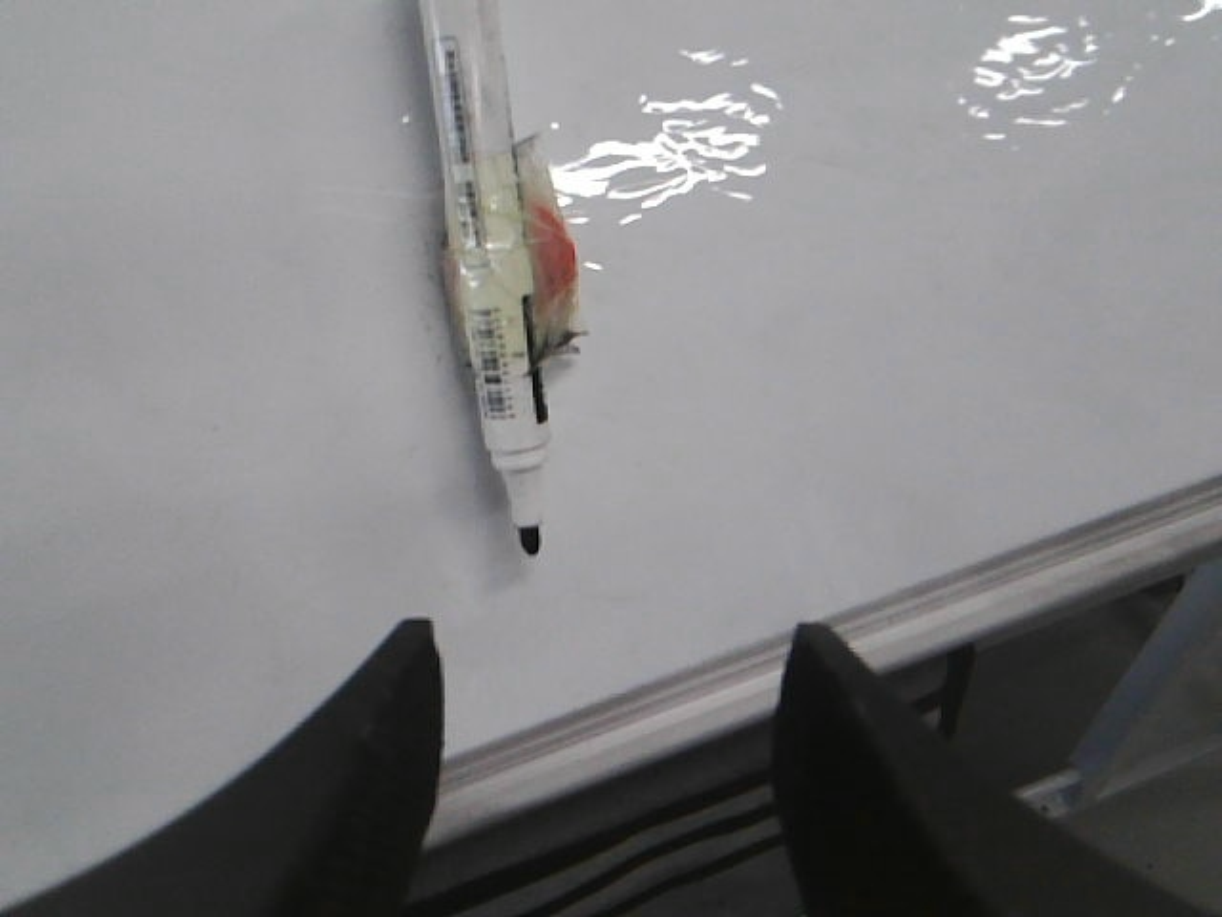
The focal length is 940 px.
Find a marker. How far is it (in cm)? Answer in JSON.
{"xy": [485, 228], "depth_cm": 18.9}
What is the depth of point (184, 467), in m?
0.209
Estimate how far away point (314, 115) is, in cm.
20.2
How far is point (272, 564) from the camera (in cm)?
21.7
